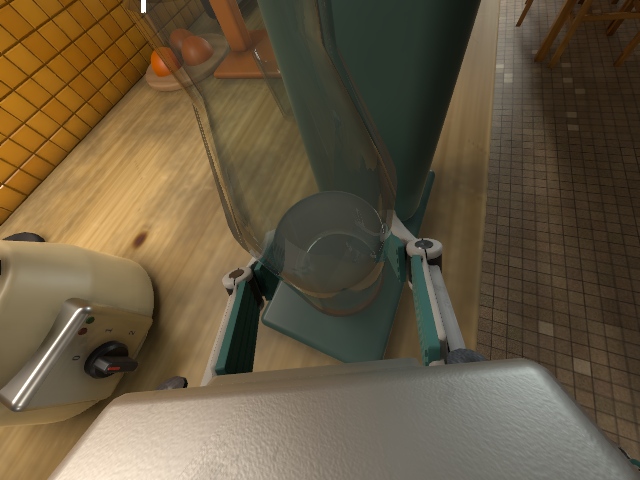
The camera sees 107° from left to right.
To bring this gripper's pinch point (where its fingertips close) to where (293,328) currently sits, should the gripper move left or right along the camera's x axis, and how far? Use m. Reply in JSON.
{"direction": "left", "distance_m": 0.032}

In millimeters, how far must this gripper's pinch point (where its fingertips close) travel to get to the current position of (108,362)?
207

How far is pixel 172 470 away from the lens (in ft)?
0.132

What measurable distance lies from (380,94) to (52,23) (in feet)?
2.143

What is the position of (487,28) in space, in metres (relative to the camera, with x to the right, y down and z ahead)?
(0.272, -0.343, 0.383)

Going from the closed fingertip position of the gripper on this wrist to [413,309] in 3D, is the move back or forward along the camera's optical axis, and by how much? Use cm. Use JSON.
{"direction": "forward", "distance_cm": 4.8}

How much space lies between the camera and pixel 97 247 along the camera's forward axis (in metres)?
0.338

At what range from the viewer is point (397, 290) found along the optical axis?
21.6 cm

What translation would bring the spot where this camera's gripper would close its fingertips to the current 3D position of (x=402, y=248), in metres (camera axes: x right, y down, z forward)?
(0.036, 0.002, -0.047)

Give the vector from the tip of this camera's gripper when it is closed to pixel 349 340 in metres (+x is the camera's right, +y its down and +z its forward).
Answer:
(0.018, 0.084, 0.032)

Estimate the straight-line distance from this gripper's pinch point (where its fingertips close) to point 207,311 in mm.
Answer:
176

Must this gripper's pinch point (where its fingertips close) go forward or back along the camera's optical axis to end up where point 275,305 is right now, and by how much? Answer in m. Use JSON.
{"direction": "forward", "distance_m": 0.059}

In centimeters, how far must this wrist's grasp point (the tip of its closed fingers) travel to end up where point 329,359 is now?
11.5

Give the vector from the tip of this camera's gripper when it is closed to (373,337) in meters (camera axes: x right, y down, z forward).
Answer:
(0.038, 0.081, 0.030)

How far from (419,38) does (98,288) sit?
307 mm

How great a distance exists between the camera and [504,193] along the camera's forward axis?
1211 mm

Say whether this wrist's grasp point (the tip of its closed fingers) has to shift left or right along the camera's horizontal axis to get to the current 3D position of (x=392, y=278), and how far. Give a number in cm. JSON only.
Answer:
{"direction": "right", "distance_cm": 6.0}

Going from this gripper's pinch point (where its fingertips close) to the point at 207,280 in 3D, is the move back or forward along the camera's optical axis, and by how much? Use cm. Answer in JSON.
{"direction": "forward", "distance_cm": 10.5}

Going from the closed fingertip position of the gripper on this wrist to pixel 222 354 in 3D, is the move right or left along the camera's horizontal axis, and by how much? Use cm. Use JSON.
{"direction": "left", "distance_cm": 4.3}

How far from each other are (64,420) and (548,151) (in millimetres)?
1922
